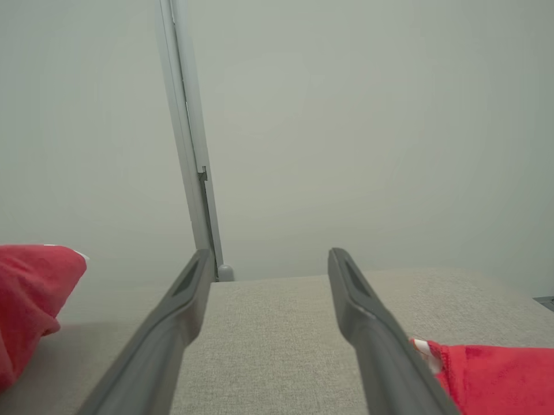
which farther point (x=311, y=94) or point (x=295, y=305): point (x=311, y=94)
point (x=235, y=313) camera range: 0.334 meters
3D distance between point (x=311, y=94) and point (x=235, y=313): 0.498 meters
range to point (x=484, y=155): 0.685 meters
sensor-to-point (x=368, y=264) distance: 0.754 meters
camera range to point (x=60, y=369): 0.251 meters
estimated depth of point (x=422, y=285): 0.390 meters
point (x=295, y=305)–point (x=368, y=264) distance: 0.459 meters
